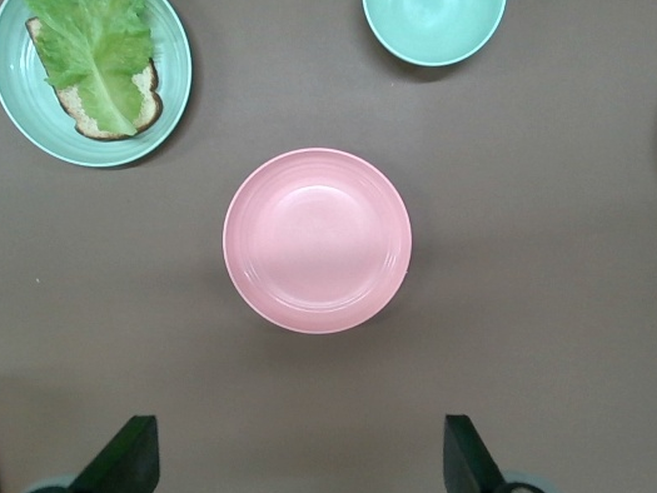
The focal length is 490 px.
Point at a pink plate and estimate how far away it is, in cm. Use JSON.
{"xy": [317, 228], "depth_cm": 53.0}
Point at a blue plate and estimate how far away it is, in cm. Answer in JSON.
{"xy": [30, 100], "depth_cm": 49.9}
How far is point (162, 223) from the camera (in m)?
0.531
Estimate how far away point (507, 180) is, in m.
0.525
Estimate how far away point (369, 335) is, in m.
0.551
